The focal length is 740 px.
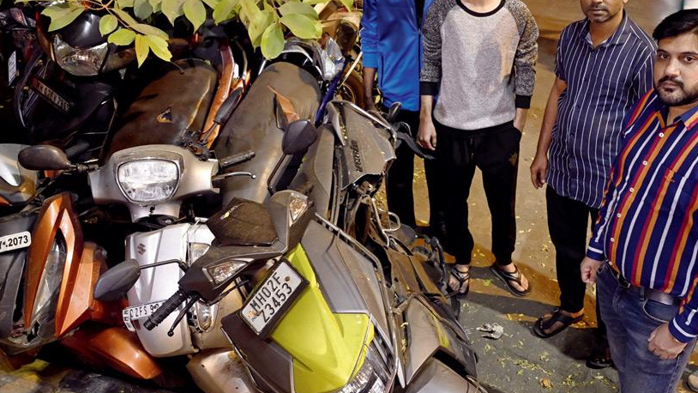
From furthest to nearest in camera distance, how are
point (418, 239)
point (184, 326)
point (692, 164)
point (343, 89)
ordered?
point (343, 89) → point (418, 239) → point (184, 326) → point (692, 164)

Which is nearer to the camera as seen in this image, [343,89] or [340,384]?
[340,384]

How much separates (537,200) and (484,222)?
405mm

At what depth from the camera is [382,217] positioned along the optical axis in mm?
3837

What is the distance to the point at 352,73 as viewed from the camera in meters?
4.85

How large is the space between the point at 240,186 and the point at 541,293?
178cm

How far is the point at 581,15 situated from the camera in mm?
7530

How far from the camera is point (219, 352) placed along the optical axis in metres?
2.98

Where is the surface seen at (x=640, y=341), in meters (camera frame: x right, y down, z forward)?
(1.00, 0.49, 2.49)

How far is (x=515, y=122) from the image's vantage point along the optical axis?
3.61m

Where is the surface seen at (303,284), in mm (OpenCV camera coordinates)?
(-137, 266, 2267)

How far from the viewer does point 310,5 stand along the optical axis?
3.36 m

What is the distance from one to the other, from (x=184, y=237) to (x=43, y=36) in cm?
175

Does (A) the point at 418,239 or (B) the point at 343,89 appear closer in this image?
(A) the point at 418,239

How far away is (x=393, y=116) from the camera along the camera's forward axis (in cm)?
374

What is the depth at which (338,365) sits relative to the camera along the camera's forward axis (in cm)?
223

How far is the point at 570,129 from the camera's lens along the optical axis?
316cm

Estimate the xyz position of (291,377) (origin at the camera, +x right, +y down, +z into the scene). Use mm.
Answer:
(-175, 555, 2299)

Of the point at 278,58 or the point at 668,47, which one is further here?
the point at 278,58

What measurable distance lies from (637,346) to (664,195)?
1.90 feet

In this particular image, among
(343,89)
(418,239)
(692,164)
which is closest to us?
(692,164)

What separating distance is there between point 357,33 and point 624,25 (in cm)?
236

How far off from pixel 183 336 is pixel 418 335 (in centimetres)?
98
